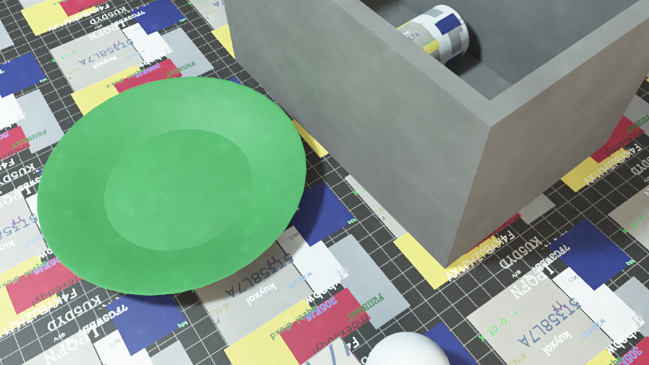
The distance between the lens and the surface at (633, 88) is 457 millimeters.
The distance between the lens and the plate near (171, 185) is 502 millimeters.
The distance between the lens and the surface at (253, 24) is 508 millimeters.
